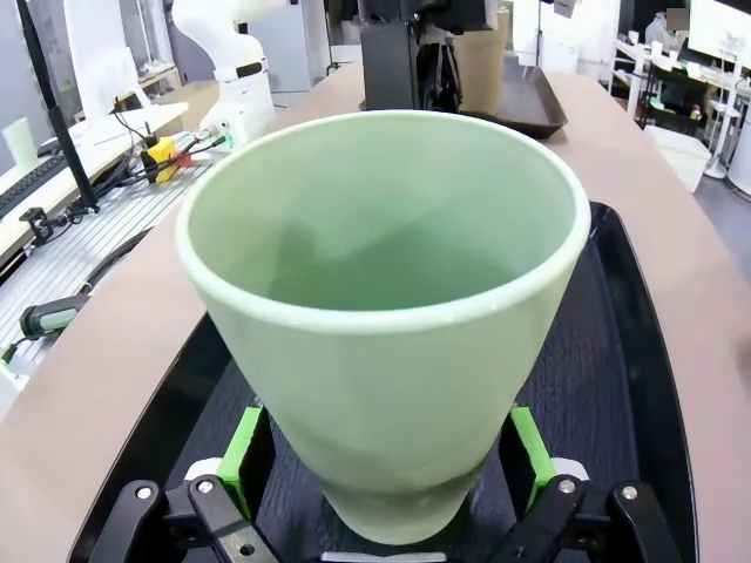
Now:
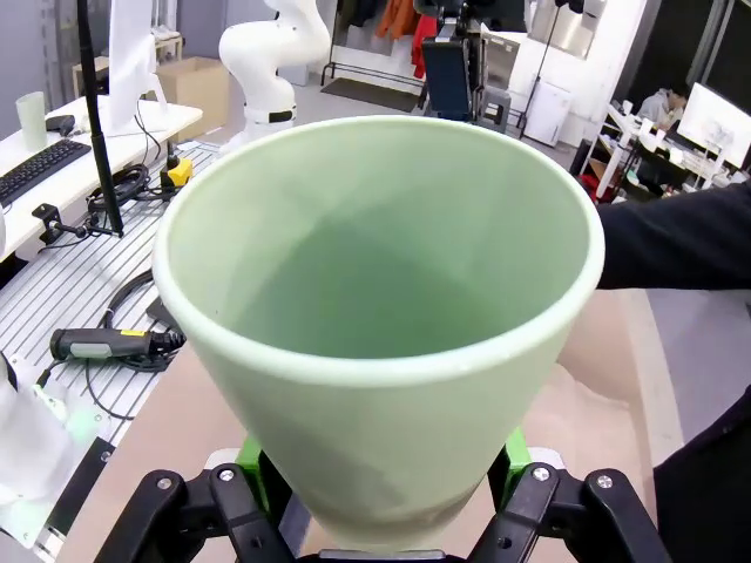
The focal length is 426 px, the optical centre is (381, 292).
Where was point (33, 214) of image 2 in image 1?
[20, 219]
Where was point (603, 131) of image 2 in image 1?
[617, 67]
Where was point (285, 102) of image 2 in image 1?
[252, 54]
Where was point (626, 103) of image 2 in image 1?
[631, 34]
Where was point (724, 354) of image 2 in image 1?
out of view
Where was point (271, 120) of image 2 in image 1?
[240, 75]
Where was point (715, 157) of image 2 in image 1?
[732, 66]
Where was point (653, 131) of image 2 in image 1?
[664, 54]
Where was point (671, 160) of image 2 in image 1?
[690, 76]
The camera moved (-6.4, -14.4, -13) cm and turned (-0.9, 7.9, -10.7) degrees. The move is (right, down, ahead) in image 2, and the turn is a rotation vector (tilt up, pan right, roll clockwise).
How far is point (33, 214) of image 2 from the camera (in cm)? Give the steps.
Same point in image 1: (20, 219)
Lens distortion: too large to triangulate
Depth ≈ 66.6 cm
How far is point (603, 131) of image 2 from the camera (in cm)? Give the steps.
Same point in image 1: (617, 67)
Lens distortion: too large to triangulate
Depth ≈ 295.3 cm
